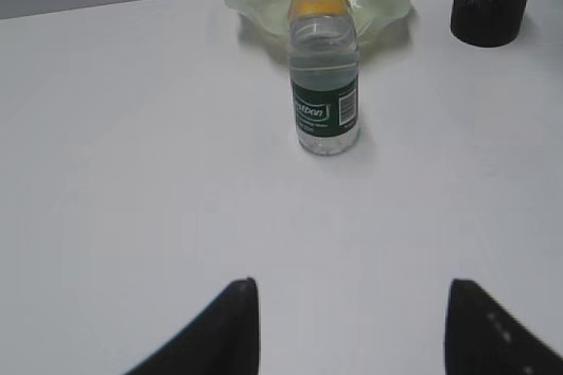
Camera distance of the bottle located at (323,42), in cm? 39.6 cm or so.
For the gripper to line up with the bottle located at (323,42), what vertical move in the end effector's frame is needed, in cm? That's 2.7 cm up, gripper frame.
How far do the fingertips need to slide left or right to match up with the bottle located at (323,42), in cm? Estimate: 1.6 cm to the left.
